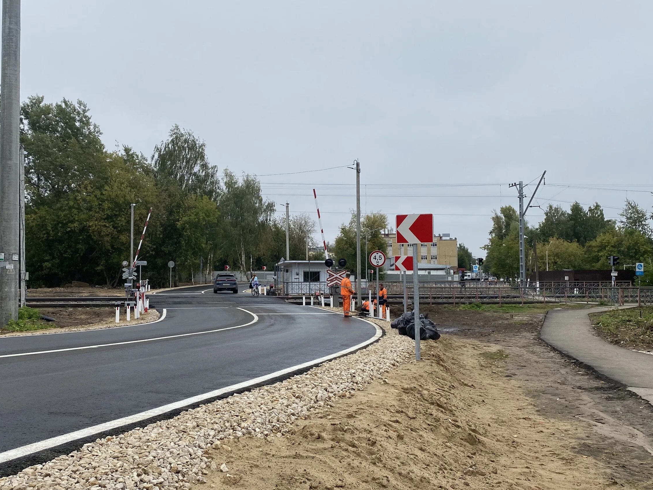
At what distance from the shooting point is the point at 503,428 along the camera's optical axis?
848cm

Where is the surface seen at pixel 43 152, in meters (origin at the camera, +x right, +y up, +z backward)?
(-26.66, 8.71, -58.49)

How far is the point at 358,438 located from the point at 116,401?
276 cm

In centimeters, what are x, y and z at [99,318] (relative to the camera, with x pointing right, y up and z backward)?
(-885, -287, -2431)

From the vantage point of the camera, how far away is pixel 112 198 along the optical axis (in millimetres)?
59541

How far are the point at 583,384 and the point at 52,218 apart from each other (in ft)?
181

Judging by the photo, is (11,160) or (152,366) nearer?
(152,366)

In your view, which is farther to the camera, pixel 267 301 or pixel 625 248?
pixel 625 248

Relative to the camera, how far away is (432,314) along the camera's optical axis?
3214 cm

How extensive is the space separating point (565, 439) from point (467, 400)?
221 centimetres

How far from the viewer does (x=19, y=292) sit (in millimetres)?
24371

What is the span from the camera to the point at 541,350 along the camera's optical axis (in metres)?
17.7

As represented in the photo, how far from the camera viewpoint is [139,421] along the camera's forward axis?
19.1 ft

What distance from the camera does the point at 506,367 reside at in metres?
14.6

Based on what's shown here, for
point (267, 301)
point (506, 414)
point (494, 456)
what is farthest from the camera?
point (267, 301)

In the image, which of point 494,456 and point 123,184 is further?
point 123,184

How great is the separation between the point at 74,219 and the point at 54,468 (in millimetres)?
58107

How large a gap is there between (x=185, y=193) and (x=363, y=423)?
227 feet

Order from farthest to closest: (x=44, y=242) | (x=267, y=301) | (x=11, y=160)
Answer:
(x=44, y=242) → (x=267, y=301) → (x=11, y=160)

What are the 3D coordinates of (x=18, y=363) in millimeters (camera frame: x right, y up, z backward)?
(-4700, -1807, -9454)

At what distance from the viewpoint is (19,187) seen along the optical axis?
70.7 feet

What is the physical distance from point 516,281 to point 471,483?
186 ft

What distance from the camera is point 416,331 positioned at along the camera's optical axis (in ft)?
37.8
